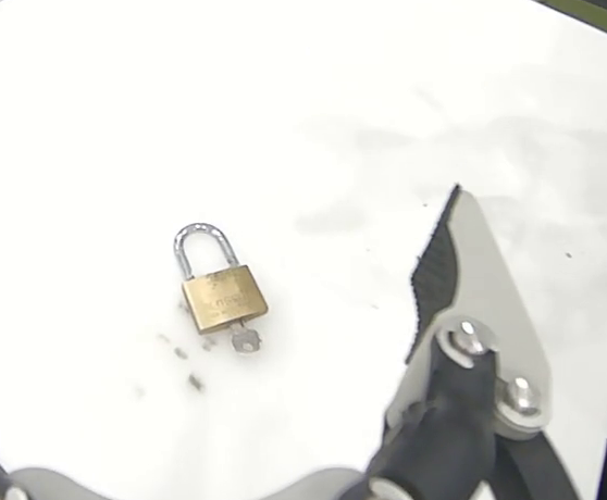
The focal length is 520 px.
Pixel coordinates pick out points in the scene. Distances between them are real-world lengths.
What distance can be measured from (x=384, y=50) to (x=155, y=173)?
297 millimetres

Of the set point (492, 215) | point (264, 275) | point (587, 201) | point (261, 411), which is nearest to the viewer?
point (261, 411)

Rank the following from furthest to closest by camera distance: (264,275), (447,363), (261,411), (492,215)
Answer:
(492,215), (264,275), (261,411), (447,363)

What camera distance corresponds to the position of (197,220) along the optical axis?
36.6 centimetres

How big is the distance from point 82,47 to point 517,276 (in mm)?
408

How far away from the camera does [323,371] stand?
332mm

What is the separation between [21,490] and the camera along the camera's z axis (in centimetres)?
6.0

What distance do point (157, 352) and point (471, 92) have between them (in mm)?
403

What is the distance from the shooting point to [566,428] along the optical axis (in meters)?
0.36

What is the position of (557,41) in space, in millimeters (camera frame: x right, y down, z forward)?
(298, -243, 631)

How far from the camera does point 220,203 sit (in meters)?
0.38

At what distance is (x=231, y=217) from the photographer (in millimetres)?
374

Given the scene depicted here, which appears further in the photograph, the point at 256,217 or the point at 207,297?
the point at 256,217

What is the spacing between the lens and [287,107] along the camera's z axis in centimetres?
45.6

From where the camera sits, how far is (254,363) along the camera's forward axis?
0.32 metres

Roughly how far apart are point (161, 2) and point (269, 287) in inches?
13.28

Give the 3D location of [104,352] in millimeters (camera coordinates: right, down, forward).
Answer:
(-115, 61, 299)

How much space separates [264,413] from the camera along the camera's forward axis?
0.31 meters

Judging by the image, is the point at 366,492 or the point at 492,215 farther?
the point at 492,215

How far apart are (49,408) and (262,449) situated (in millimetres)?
118

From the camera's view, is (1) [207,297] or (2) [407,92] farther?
(2) [407,92]

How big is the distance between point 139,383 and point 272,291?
0.337 feet

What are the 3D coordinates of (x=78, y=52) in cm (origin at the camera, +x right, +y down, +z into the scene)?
(-20.0, -17.7, 42.6)
